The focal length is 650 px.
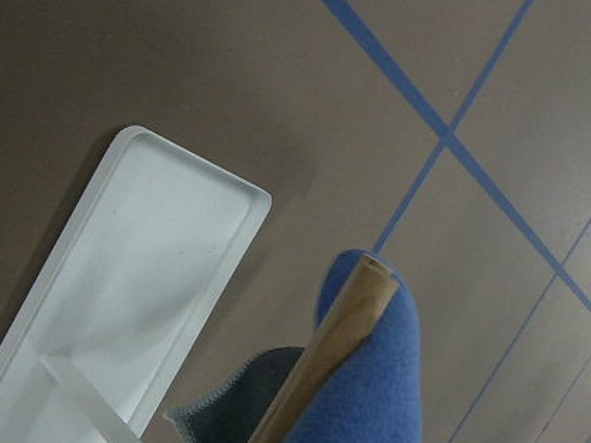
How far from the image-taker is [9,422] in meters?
0.311

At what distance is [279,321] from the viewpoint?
1.422 ft

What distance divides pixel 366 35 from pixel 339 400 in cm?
22.6

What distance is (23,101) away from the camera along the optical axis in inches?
9.83

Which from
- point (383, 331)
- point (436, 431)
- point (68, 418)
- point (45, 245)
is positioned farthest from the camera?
point (436, 431)

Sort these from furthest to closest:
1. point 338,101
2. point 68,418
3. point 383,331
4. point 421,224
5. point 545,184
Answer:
1. point 545,184
2. point 421,224
3. point 338,101
4. point 68,418
5. point 383,331

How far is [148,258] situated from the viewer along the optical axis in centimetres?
32.6

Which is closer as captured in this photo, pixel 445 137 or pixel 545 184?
pixel 445 137

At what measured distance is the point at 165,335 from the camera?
360mm

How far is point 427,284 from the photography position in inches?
22.15

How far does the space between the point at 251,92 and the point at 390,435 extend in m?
0.182

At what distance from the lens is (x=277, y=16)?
1.045 feet

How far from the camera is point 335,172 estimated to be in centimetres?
40.5

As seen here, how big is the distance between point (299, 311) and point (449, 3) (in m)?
0.220

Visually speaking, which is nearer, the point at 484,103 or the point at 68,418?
the point at 68,418

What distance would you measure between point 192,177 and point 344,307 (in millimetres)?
127

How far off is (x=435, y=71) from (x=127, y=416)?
0.943ft

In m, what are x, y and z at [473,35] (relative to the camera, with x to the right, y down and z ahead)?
(0.119, -0.125, 0.444)

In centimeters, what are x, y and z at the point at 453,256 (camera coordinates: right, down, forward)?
(13.8, 3.1, 57.4)

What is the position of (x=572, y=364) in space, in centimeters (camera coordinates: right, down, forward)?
(43.9, 22.8, 105.1)

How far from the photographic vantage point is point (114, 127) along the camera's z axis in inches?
11.10

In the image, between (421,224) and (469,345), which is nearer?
(421,224)

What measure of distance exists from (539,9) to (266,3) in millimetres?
269
